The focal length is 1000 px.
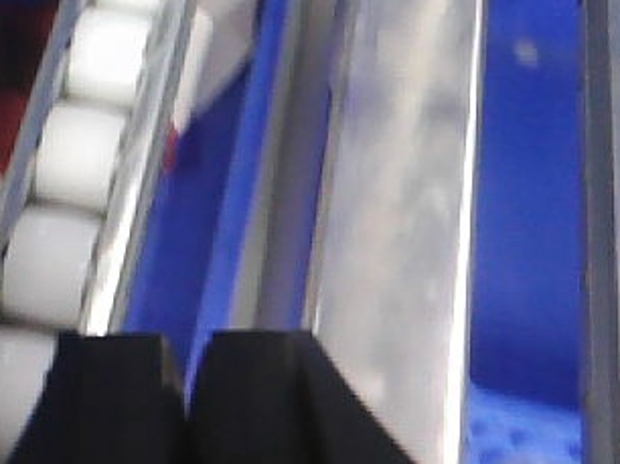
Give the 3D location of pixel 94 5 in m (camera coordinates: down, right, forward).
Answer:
(-0.070, -0.066, 0.300)

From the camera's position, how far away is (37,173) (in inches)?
10.67

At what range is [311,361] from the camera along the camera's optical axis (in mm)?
115

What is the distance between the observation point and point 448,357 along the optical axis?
0.244 m

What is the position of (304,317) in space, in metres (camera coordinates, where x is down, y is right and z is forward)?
(0.023, -0.002, 0.283)

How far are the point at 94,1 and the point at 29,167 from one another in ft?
0.209

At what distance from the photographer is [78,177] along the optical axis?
27.4cm

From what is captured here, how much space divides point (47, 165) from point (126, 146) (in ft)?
0.077

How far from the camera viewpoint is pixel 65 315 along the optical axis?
0.857 feet

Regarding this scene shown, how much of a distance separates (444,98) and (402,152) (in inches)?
0.80

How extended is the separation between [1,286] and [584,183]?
184mm

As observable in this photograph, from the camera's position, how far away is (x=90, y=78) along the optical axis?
284 mm

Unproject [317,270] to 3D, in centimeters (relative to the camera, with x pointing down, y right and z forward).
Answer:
(1.0, 0.2, 26.3)

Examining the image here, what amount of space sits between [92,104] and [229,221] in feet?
1.128

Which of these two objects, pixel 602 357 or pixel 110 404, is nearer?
pixel 110 404

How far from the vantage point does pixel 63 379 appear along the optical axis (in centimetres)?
10.7

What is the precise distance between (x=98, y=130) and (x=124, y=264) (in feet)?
0.129

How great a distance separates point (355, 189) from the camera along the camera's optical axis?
257 millimetres

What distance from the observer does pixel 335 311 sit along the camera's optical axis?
9.66 inches
